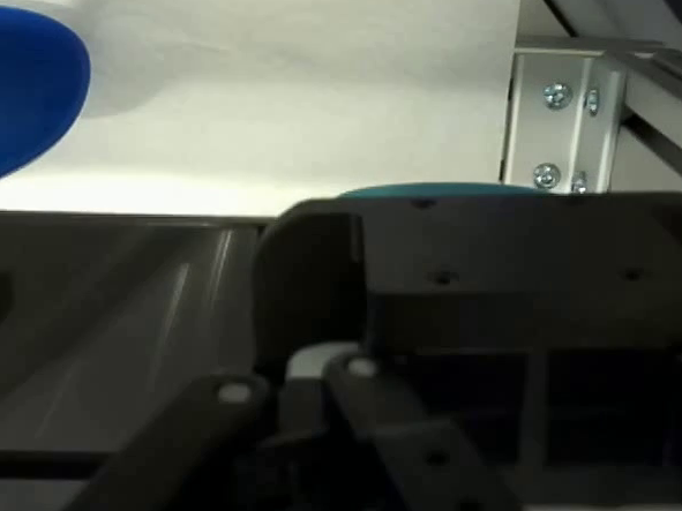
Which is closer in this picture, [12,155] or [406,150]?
[12,155]

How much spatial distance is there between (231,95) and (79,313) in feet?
0.739

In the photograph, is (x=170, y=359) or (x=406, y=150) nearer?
(x=170, y=359)

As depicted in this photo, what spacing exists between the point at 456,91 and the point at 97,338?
25.0 cm

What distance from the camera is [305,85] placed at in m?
0.393

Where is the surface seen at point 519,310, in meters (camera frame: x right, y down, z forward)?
(0.028, 0.009, 0.135)

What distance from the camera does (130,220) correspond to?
0.592ft

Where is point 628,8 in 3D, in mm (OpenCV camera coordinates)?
(148, -128, 430)

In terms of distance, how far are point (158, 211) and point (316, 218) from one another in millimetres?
274

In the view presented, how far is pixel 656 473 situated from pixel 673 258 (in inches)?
1.42

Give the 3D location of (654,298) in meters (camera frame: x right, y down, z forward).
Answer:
(0.050, 0.007, 0.134)

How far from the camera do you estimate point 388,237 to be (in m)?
0.150

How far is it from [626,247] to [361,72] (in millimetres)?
263

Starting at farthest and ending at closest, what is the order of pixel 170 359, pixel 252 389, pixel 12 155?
1. pixel 12 155
2. pixel 170 359
3. pixel 252 389

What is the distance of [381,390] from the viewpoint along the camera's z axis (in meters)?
0.121

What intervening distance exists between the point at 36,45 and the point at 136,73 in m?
0.046

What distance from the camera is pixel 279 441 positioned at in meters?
0.118

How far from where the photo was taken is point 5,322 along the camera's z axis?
18.8 cm

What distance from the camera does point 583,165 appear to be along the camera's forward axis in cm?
39.9

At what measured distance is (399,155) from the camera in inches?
15.98

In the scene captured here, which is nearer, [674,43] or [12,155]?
[12,155]

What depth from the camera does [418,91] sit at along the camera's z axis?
39.4cm

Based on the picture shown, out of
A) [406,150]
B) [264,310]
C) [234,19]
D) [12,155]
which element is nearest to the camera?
[264,310]
